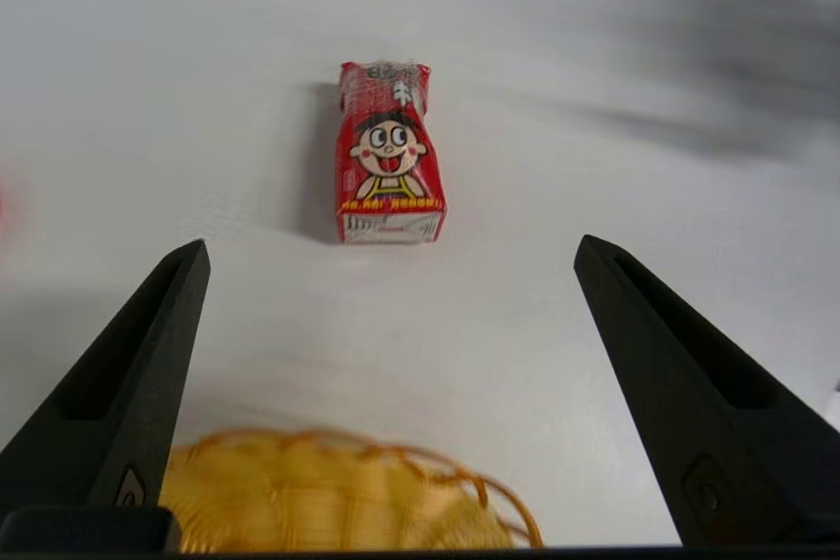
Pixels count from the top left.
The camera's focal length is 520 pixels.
Query: Could you tell me whether the milk at (390, 154) would fit into a gap 0.02 m wide? Yes or no?
Result: No
Query: In the real world, how long is the milk at (390, 154)? (Unit: m)
Result: I'd say 0.089 m.
Query: depth from camera for the milk at (390, 154)
(Unit: m)
Result: Approximately 0.229 m.
